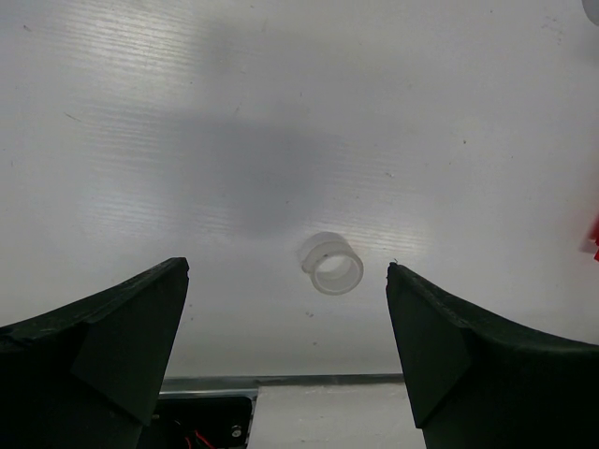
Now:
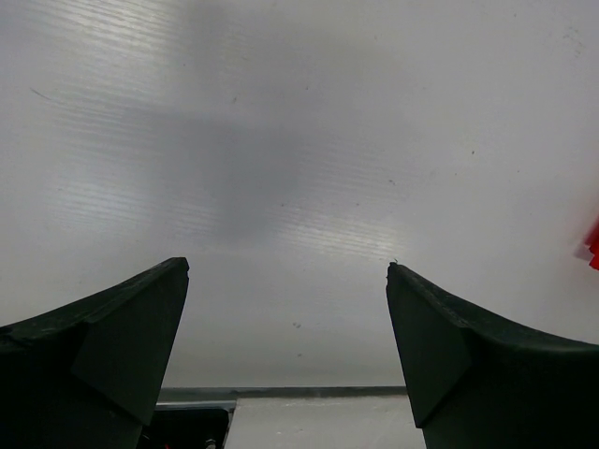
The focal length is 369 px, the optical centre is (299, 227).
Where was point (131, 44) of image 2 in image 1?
[145, 68]
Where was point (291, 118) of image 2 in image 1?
[289, 122]
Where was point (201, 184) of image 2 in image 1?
[213, 187]
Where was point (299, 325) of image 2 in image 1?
[312, 315]
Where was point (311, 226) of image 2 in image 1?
[315, 220]
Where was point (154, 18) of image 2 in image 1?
[164, 44]
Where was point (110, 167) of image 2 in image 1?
[133, 176]
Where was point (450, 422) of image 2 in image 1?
on the gripper
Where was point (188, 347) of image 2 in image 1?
[211, 338]
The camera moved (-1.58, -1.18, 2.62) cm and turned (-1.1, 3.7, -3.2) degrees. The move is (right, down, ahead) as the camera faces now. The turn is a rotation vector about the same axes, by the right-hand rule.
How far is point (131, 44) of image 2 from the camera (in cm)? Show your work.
Match in image 1: (145, 68)
Lens distortion: small
Corrected for the turn = (145, 68) rotated by (1.1, -3.7, 3.2) degrees = (124, 45)
Shift in x = 124 - 131 = -7 px, too small to triangulate
Estimated depth: about 22.0 cm
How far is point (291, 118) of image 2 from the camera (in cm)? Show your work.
Match in image 1: (289, 122)
Lens distortion: small
Corrected for the turn = (289, 122) rotated by (1.1, -3.7, 3.2) degrees = (271, 113)
Shift in x = 271 - 291 = -20 px
Pixels from centre = 271 - 299 = -28 px
Depth = (focal length * move right - pixels from centre * move ahead) / shift = (369 * (-1.58) - (-28) * 2.62) / (-20) = (-583.02 - (-73.36)) / (-20) = -509.66 / (-20) = 25.5 cm
